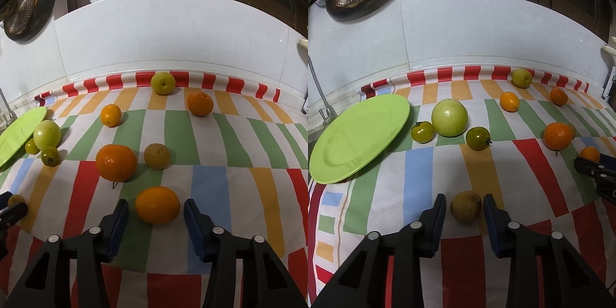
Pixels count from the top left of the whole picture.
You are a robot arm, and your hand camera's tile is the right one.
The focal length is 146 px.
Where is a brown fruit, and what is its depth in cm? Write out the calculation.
Location: (465, 206)
Opposite edges: (458, 221), (472, 190)
Apparent size = sqrt((472 - 458)^2 + (221 - 190)^2) = 34 px
Actual size ≈ 2.8 cm
Depth = focal length * actual size / apparent size = 146 * 2.8 / 34 = 12.0 cm
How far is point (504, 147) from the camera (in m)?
0.177
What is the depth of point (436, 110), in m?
0.170
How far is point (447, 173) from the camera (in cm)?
15.6
